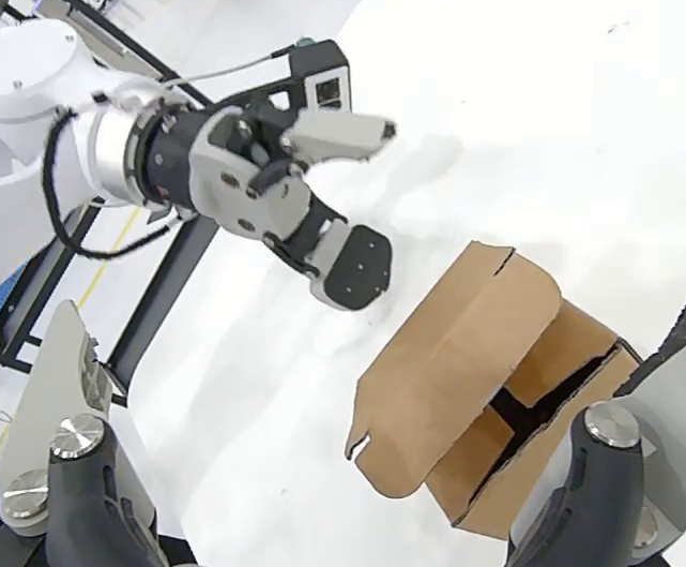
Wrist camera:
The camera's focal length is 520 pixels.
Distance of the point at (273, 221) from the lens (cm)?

around 29.1cm

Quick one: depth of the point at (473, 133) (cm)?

around 37.2cm

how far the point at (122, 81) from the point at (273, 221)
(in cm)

around 12.2cm

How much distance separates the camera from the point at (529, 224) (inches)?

around 12.0in

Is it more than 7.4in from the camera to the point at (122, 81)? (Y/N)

Y

